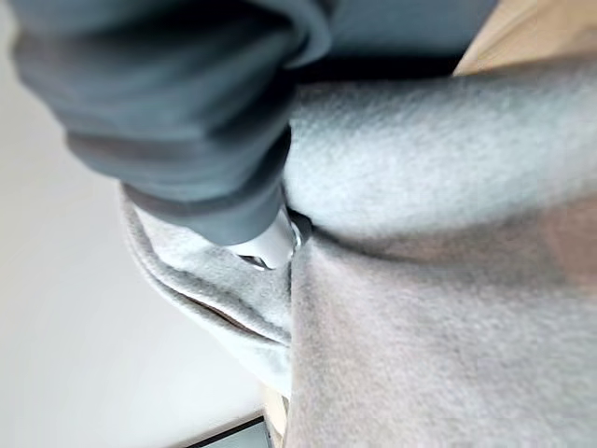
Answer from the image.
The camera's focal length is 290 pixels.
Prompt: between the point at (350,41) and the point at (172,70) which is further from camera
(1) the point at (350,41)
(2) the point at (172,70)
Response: (1) the point at (350,41)

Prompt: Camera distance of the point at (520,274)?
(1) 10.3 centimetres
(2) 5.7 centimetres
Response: (1) 10.3 centimetres

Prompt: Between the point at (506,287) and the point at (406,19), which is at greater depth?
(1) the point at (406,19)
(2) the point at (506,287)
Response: (2) the point at (506,287)

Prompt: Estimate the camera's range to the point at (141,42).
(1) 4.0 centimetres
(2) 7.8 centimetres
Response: (1) 4.0 centimetres

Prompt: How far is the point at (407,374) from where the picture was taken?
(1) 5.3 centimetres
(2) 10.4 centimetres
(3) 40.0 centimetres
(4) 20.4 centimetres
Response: (2) 10.4 centimetres

